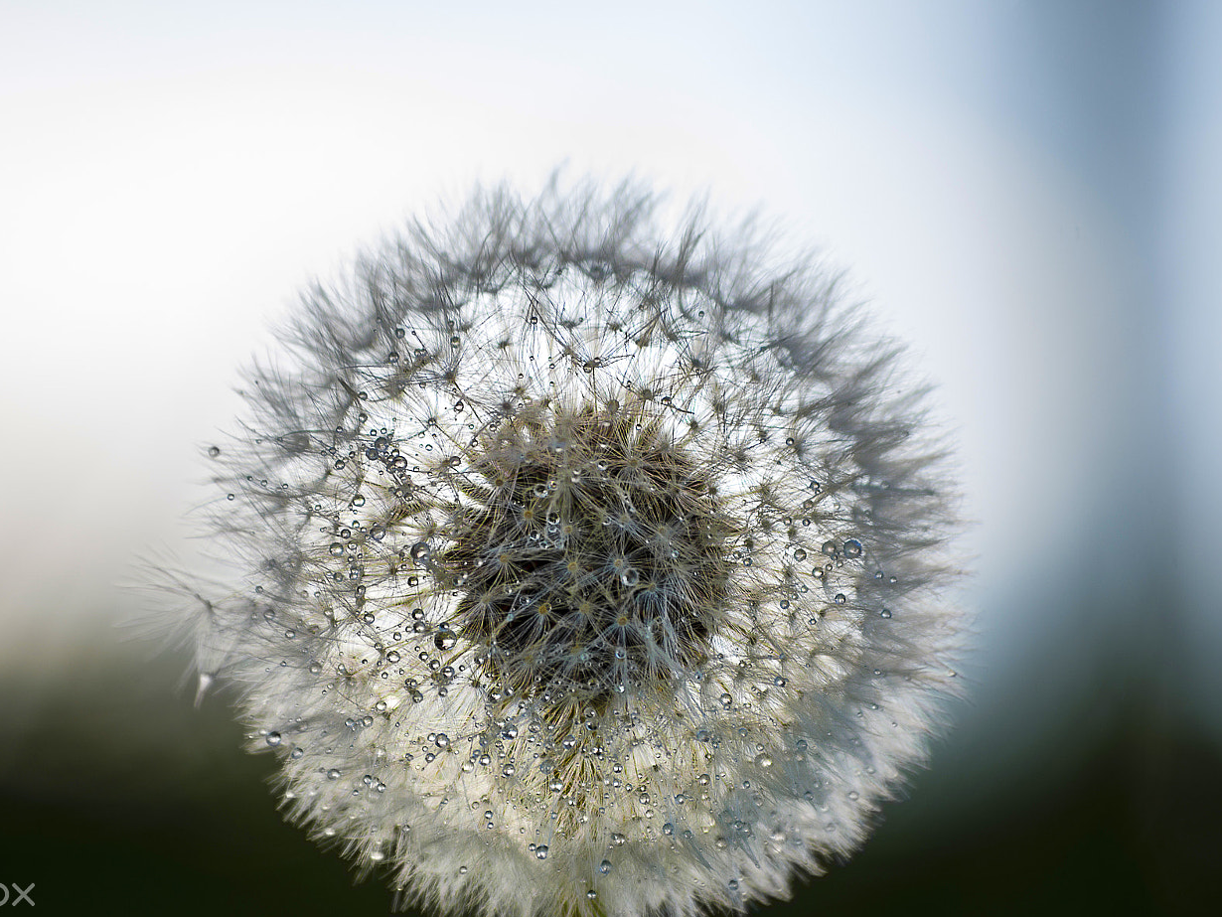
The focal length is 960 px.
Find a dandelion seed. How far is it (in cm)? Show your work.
Pixel: (583, 566)
Edges: (355, 273), (813, 871)
Size in pixels = √((813 − 355)² + (871 − 273)²) = 753 px
Physical size ≈ 4.4 cm
Distance from the camera = focal length × physical size / size in pixels = 960 × 4.4 / 753 = 5.6 cm
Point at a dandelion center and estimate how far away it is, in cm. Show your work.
Pixel: (590, 558)
Edges: (587, 701), (590, 408)
Size in pixels = √((590 − 587)² + (701 − 408)²) = 293 px
Physical size ≈ 1.7 cm
Distance from the camera = focal length × physical size / size in pixels = 960 × 1.7 / 293 = 5.6 cm
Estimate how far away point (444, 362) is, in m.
0.06
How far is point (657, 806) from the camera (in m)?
0.06
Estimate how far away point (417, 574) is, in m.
0.06
